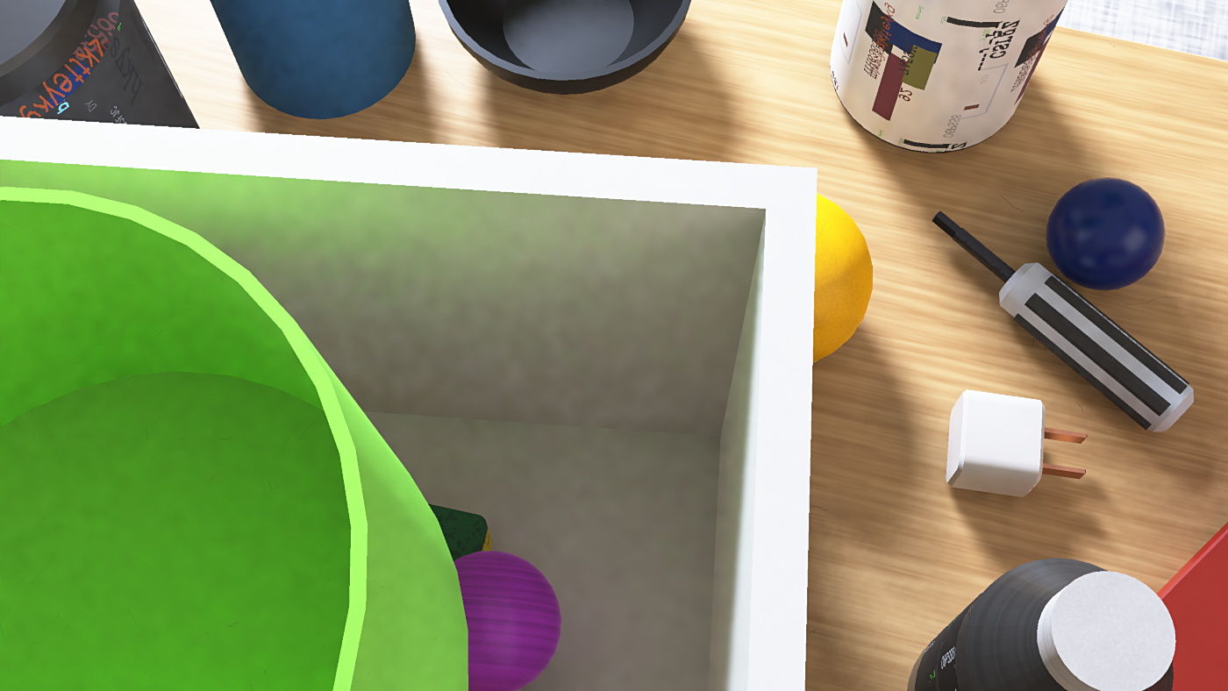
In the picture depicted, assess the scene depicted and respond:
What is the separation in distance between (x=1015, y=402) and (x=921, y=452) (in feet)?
0.124

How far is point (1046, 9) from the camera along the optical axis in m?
0.464

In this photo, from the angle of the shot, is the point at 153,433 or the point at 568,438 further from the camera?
the point at 568,438

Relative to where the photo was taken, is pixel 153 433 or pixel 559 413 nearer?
pixel 153 433

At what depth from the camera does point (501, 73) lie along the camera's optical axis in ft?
1.704

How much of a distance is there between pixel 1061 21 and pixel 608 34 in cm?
85.1

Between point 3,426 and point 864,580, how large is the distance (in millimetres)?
271

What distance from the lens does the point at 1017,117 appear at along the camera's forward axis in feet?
1.798

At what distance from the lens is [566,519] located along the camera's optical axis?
0.485 meters

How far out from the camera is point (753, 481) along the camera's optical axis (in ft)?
1.062

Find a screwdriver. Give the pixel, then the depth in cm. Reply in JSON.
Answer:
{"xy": [1084, 338], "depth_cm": 49.1}

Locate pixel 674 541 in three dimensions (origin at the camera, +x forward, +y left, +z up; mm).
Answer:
(482, -20, -66)

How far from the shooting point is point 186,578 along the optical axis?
35.3cm

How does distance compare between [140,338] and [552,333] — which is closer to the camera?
[140,338]

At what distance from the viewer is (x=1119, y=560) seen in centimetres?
48.2

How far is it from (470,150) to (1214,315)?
0.304 metres

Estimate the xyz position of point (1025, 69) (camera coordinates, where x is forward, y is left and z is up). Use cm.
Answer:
(50.1, -14.4, 9.6)

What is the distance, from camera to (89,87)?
16.25 inches

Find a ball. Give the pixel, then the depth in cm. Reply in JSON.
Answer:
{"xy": [1105, 233], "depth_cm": 48.7}
